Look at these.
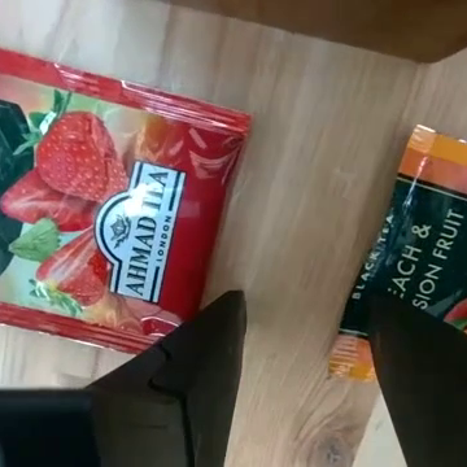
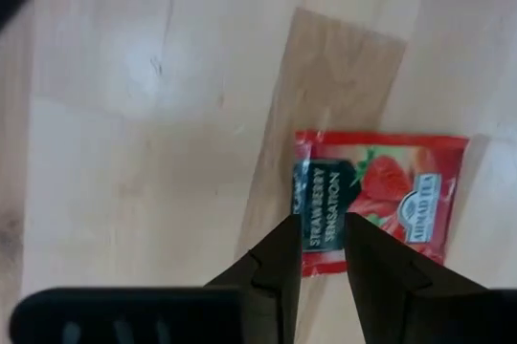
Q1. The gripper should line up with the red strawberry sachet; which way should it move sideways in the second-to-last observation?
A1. Left

